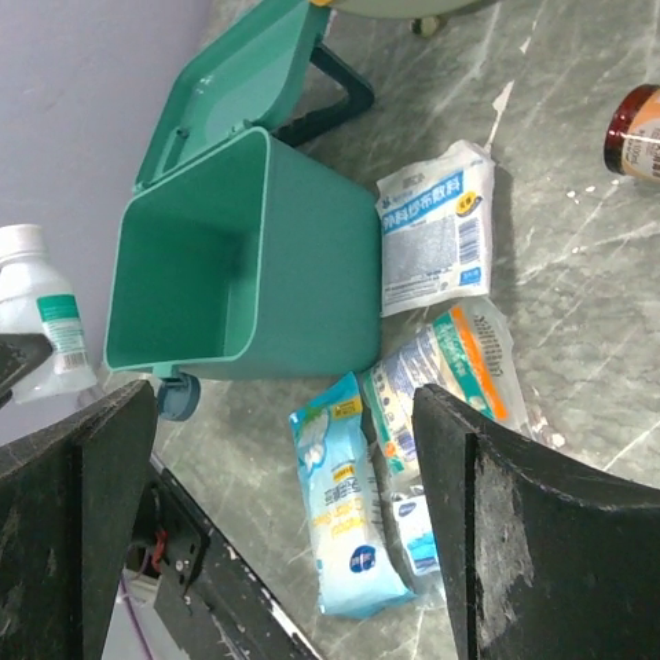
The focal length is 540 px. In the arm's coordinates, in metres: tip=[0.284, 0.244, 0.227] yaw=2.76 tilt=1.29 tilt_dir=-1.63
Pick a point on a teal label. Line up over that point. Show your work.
Teal label: at (446, 330)
Spot straight below the gripper: (593, 430)
Error right in the picture ≈ -0.073 m
Error up in the picture ≈ 0.064 m
Picture right, in the arm's axes = (cos(yaw), sin(yaw)) = (cos(2.76), sin(2.76)) = (-0.928, 0.372)
Picture up, in the arm's axes = (-sin(yaw), cos(yaw)) = (-0.372, -0.928)
Move = error right × picture right + error up × picture up = -0.073 × (-0.928, 0.372) + 0.064 × (-0.372, -0.928) = (0.044, -0.087) m
Goal = tip + move = (0.284, 0.244) + (0.044, -0.087) = (0.328, 0.157) m
Length of the move = √(0.044² + (-0.087)²) = 0.097 m
Lined up before moving (within 0.02 m)? 0.097 ≥ 0.02, so no
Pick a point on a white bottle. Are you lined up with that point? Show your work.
White bottle: at (29, 299)
Spot straight below the gripper: (593, 430)
Error right in the picture ≈ -0.196 m
Error up in the picture ≈ 0.066 m
Picture right, in the arm's axes = (cos(yaw), sin(yaw)) = (cos(2.76), sin(2.76)) = (-0.928, 0.372)
Picture up, in the arm's axes = (-sin(yaw), cos(yaw)) = (-0.372, -0.928)
Move = error right × picture right + error up × picture up = -0.196 × (-0.928, 0.372) + 0.066 × (-0.372, -0.928) = (0.157, -0.134) m
Goal = tip + move = (0.284, 0.244) + (0.157, -0.134) = (0.441, 0.110) m
Length of the move = √(0.157² + (-0.134)²) = 0.206 m
Lined up (within 0.02 m)? 0.206 ≥ 0.02, so no
